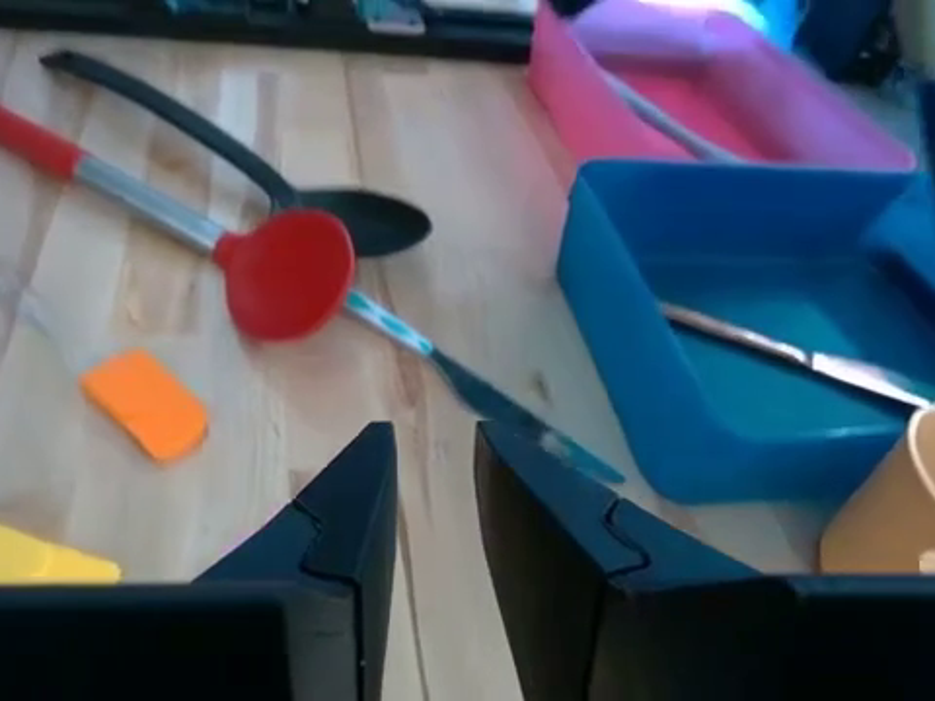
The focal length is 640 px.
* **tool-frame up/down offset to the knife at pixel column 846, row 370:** Down by 0.082 metres.
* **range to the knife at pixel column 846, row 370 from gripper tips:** 0.347 metres.
